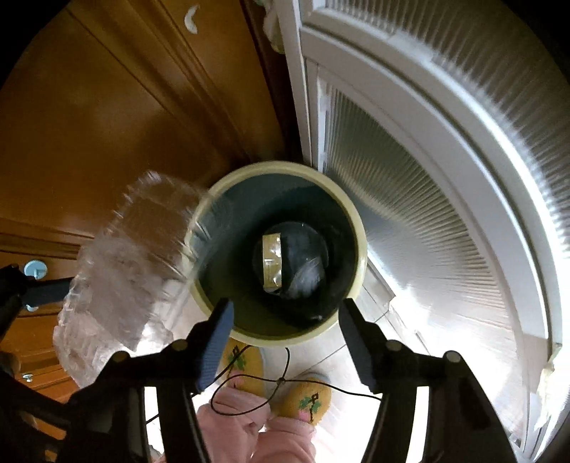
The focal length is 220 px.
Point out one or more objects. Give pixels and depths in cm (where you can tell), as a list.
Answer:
- thin black cable (285, 381)
- bin (359, 249): 23.9 cm

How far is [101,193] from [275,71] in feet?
0.69

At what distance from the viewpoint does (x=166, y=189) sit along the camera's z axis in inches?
9.07

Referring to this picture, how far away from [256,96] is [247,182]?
12.5 cm

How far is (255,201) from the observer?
1.129 feet

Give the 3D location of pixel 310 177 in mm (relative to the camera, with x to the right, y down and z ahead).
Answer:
(29, -79, 246)

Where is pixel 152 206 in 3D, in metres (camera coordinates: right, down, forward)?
(-0.168, -0.049, 0.235)

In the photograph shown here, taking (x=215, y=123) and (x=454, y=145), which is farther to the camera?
(x=215, y=123)

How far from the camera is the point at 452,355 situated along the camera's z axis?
0.199 ft

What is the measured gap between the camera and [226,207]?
0.32m

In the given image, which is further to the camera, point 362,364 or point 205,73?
point 205,73

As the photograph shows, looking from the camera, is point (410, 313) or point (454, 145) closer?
point (454, 145)

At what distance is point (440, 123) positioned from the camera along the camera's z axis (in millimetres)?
60

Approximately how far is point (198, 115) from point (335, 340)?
19.86 inches

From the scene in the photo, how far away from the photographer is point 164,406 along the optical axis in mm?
44

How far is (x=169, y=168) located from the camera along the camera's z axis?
0.21 metres

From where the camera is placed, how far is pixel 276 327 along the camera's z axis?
0.994 ft

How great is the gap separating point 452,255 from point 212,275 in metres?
0.32
